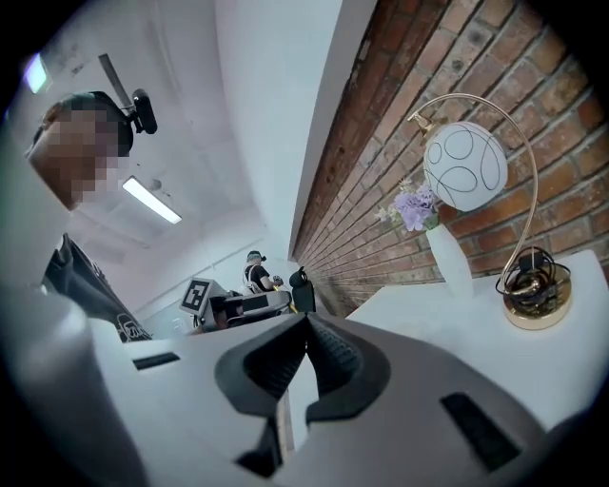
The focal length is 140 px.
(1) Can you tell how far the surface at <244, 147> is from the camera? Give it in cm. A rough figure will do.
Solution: It's roughly 139 cm from the lens.
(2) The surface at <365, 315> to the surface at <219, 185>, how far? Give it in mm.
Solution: Approximately 2903 mm.
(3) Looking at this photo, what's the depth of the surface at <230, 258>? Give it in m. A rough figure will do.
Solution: The depth is 2.92 m.
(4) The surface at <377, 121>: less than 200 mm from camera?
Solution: No.
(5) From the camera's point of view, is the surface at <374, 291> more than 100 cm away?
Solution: No.
